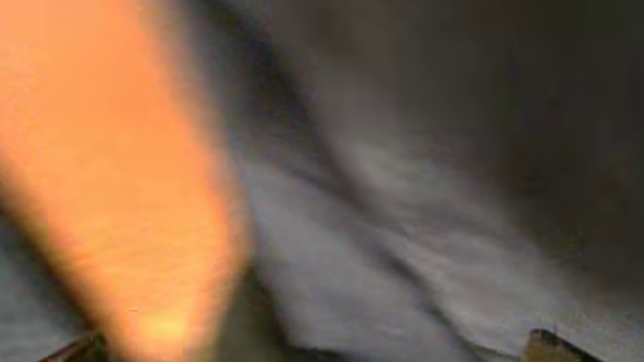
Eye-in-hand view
The point at (275, 237) is at a depth of 7.0in.
Relative to the camera, the point at (202, 205) sits at a depth of 7.7in.
The point at (219, 358) appears at a camera distance of 7.6in.
From the look of it, the point at (394, 177) is 6.1in from the camera.
The point at (202, 205) and the point at (394, 177) sit about 3.4in from each other.
Of the point at (206, 272) and the point at (427, 268), nearest the camera position is the point at (427, 268).
The point at (141, 334) lies at roughly 8.5in from the camera.
